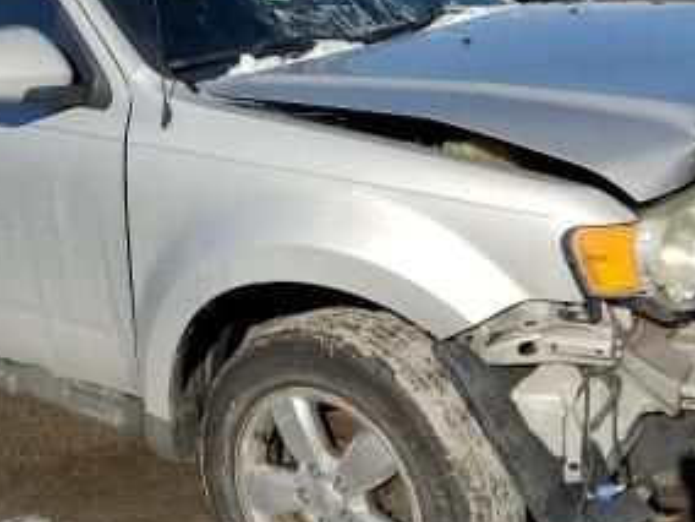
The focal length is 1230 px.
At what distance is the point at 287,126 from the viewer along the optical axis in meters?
2.94

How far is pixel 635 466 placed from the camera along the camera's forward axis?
9.19 feet

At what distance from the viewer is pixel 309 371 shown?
2927mm

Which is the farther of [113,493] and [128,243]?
[113,493]

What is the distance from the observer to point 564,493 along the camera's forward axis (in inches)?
107

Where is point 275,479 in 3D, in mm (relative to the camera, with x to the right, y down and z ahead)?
(-186, 555, 3145)

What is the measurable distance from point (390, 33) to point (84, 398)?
1.42 meters

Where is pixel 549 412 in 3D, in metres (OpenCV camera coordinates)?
(0.43, 0.33, 2.72)

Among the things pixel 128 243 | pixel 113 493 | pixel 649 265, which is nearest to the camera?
pixel 649 265

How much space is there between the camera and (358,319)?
9.53 feet

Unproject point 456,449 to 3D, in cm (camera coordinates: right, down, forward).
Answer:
(24, 42, 279)

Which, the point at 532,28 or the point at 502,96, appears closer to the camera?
the point at 502,96

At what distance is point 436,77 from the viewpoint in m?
3.03

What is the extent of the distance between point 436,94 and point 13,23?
137 cm

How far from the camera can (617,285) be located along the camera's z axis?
2.60 metres

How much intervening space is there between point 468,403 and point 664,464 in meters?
0.47

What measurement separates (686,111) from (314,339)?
97cm

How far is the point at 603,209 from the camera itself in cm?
260

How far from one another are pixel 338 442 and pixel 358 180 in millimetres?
818

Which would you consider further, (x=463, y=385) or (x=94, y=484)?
(x=94, y=484)

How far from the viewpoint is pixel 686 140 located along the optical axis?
266 centimetres

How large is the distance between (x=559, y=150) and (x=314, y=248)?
0.60 m

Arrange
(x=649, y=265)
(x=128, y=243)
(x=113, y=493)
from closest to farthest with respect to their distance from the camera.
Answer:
(x=649, y=265) < (x=128, y=243) < (x=113, y=493)
